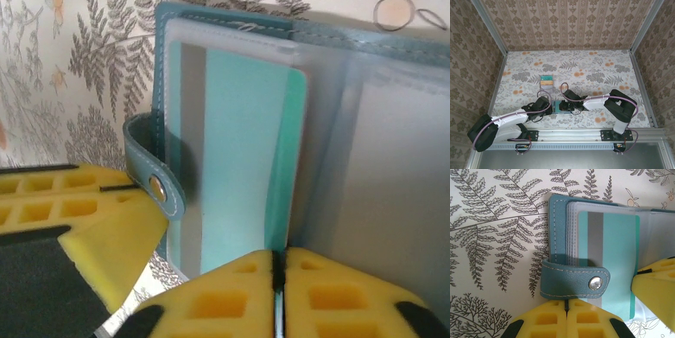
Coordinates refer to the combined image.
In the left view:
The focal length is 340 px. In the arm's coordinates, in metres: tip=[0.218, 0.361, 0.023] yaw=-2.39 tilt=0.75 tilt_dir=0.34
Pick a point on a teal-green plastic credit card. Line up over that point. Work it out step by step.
Teal-green plastic credit card: at (241, 154)
Going straight down, the gripper lands at: (285, 259)
Offset right in the picture ≈ -0.010 m
Offset up in the picture ≈ 0.031 m
Picture right, in the arm's axes = (cos(yaw), sin(yaw)) = (cos(-2.39), sin(-2.39)) = (-0.731, -0.683)
Picture up, in the arm's axes = (-sin(yaw), cos(yaw)) = (0.683, -0.731)
Move = offset right · picture right + offset up · picture up = -0.010 · (-0.731, -0.683) + 0.031 · (0.683, -0.731) = (0.028, -0.016) m
New position = tip + move = (0.218, 0.361) + (0.028, -0.016) = (0.246, 0.345) m
Length of the move = √(0.028² + (-0.016)²) = 0.032 m
Lined up before moving (within 0.02 m)? 0.032 ≥ 0.02, so no
